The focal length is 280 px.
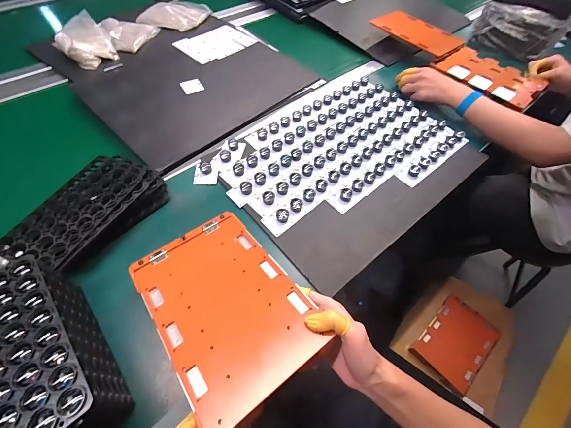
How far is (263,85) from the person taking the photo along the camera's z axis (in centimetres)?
68.6

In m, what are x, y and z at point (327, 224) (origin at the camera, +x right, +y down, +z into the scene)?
(0.072, 0.017, 0.483)

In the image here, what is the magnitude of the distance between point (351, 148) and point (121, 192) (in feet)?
1.432

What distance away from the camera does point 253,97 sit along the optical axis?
666 millimetres

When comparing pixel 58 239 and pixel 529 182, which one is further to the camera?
pixel 529 182

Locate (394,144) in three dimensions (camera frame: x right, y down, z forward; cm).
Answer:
(23.1, -14.7, 59.9)

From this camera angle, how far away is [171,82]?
65.8 centimetres

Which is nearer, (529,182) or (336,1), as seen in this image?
(529,182)

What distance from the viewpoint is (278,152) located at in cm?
56.9

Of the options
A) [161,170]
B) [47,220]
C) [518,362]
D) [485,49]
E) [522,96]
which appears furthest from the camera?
[518,362]

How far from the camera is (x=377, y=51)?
2.905 feet

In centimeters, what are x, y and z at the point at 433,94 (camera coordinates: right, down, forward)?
(34.4, -28.0, 65.9)

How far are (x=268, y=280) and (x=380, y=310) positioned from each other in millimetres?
672

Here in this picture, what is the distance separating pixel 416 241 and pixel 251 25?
3.075 feet

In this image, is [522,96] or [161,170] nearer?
[161,170]

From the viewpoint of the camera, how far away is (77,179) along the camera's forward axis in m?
0.446

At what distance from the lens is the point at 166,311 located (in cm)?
33.9

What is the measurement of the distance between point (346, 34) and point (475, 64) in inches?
14.46

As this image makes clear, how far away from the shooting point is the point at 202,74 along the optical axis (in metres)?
0.687

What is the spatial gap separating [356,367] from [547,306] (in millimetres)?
1092

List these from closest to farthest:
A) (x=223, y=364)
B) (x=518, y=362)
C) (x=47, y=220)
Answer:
(x=223, y=364) → (x=47, y=220) → (x=518, y=362)

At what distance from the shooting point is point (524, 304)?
1.016m

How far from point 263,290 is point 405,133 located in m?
0.478
